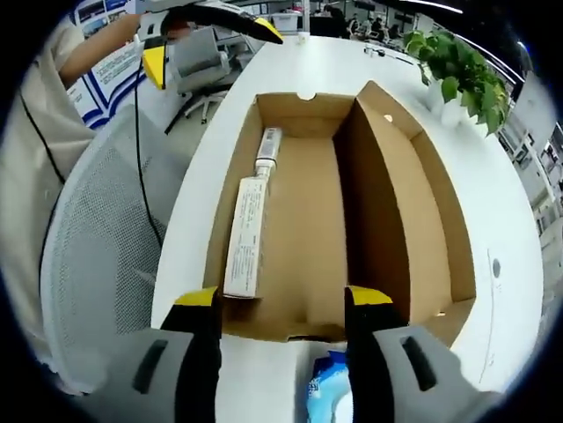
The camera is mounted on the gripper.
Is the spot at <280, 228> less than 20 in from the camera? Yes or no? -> Yes
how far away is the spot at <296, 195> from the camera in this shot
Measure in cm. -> It's roughly 25.0 cm from the lens.
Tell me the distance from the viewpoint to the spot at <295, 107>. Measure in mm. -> It's about 254 mm away.
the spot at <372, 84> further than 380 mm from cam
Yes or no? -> No
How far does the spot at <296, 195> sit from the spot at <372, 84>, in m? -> The distance is about 0.207 m.
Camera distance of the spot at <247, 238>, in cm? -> About 15.9 cm from the camera.
